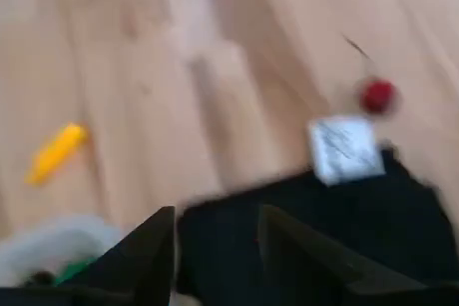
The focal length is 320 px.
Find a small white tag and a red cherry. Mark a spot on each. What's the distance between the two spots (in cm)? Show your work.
Small white tag: pixel (346, 154), depth ≈ 20.5 cm
Red cherry: pixel (379, 92), depth ≈ 20.2 cm
Difference in the image plane ≈ 4.4 cm
Depth difference = 20.5 − 20.2 = 0.3 cm
Distance = √(difference in the image plane² + depth difference²) = √(4.4² + 0.3²) = 4.4 cm
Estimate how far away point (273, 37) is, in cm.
23.9
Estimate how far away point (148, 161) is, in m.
0.25
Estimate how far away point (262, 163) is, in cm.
22.3
